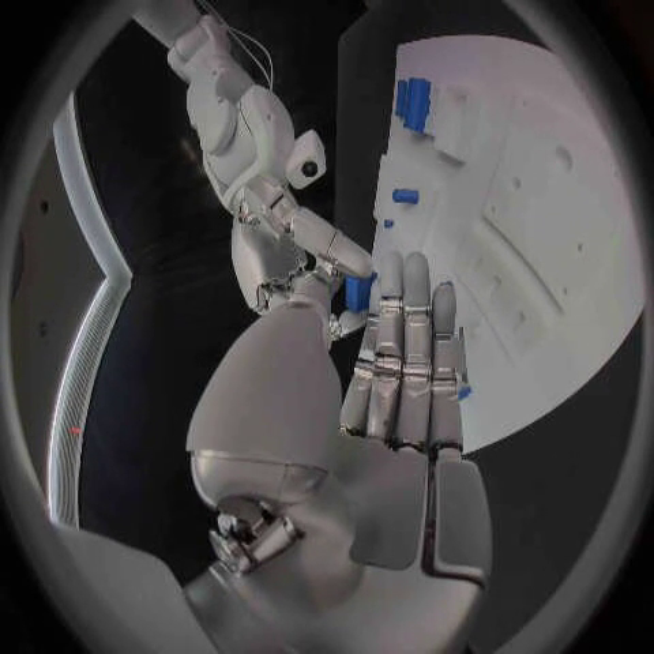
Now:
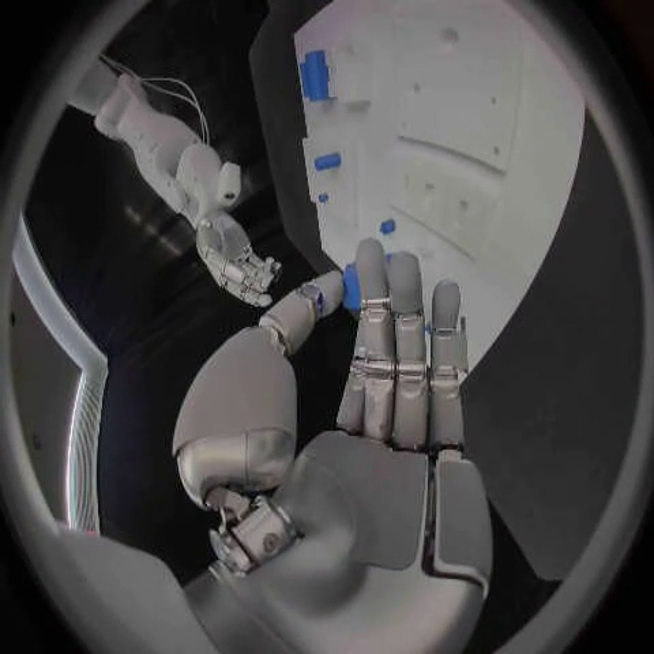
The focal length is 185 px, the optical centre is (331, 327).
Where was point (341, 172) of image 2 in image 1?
[414, 211]
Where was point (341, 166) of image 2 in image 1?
[416, 206]
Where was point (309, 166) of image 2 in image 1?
[381, 186]
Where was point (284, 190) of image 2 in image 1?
[345, 188]
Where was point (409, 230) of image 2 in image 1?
[465, 304]
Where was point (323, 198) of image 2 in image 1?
[388, 223]
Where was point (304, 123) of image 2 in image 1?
[387, 141]
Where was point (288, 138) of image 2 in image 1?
[364, 145]
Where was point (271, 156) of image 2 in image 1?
[340, 150]
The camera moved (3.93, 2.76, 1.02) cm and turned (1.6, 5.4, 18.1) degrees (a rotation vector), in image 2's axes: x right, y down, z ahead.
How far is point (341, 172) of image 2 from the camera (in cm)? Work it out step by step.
Same point in image 1: (414, 211)
Lens distortion: too large to triangulate
Depth by eye ≈ 24.0 cm
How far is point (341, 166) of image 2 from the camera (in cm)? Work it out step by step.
Same point in image 1: (416, 206)
Lens distortion: too large to triangulate
Depth by eye ≈ 23.4 cm
